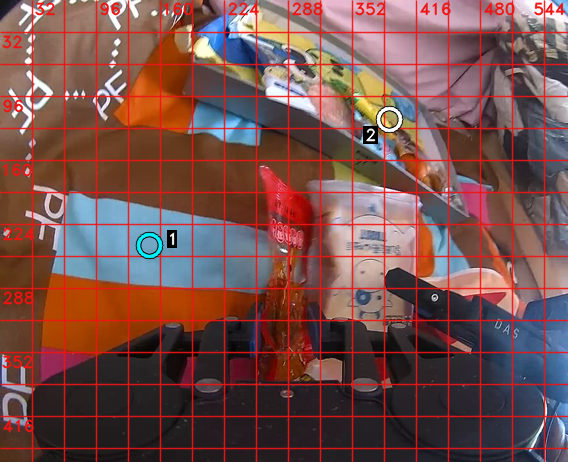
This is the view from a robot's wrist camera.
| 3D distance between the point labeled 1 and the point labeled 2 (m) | 0.361 |
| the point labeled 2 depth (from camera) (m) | 0.343 |
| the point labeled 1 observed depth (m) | 0.135 |
